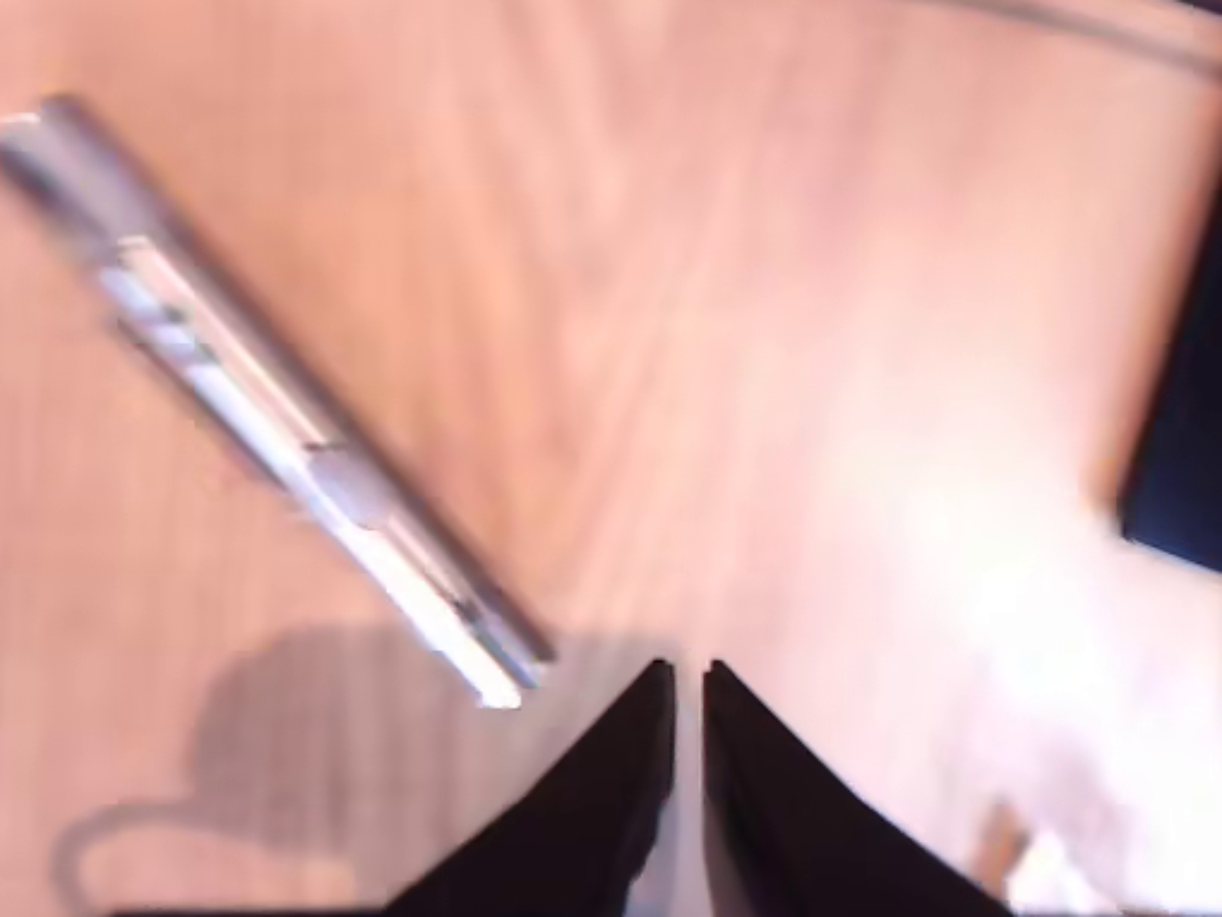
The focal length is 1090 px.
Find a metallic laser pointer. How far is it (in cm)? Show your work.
Position in the image: (178, 303)
Opposite edges: (15, 115), (520, 700)
Apparent size = sqrt((520 - 15)^2 + (700 - 115)^2) = 773 px
Real size: about 11.6 cm
Distance from the camera = focal length * real size / apparent size = 1090 * 11.6 / 773 = 16.4 cm
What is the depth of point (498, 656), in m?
0.18
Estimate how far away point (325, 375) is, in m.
0.18
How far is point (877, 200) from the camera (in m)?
0.21
